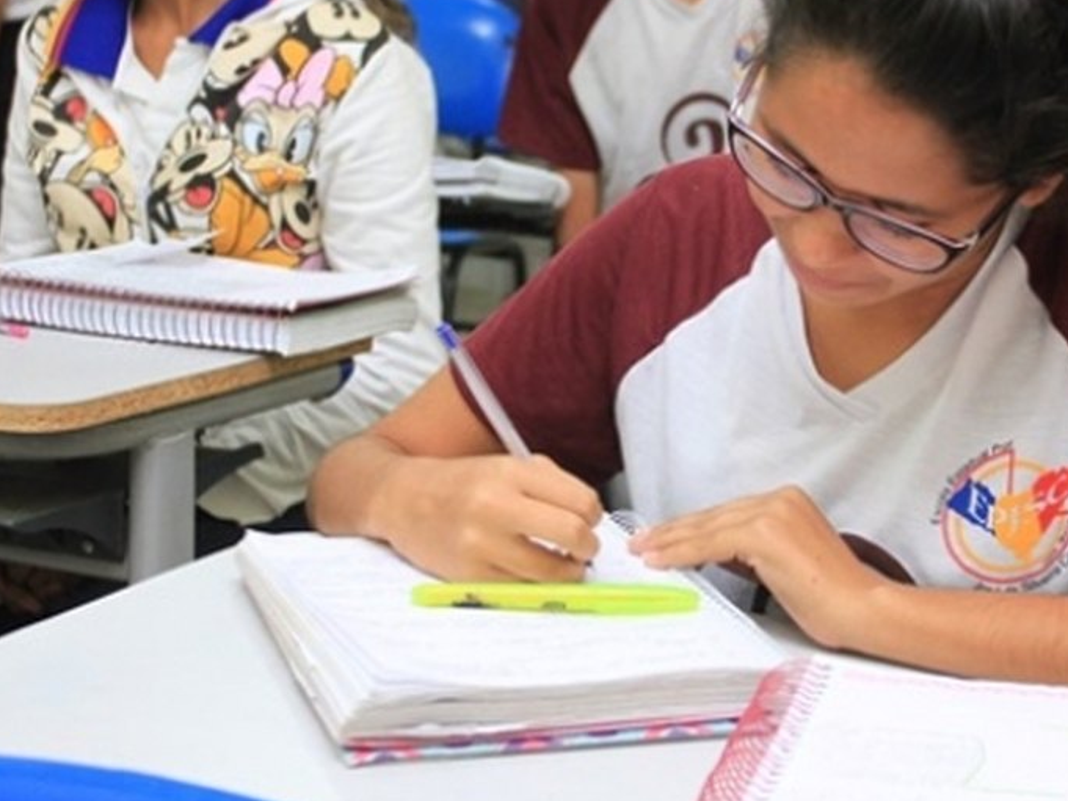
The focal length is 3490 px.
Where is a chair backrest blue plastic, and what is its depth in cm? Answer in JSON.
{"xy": [464, 55], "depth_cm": 436.2}
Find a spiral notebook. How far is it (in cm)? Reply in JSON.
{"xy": [974, 767], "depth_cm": 145.6}
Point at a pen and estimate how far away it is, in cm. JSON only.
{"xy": [560, 596], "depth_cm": 163.6}
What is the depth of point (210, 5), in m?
2.566
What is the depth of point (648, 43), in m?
2.882
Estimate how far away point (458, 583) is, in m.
1.668
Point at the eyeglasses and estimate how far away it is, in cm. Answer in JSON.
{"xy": [852, 213], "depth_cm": 168.2}
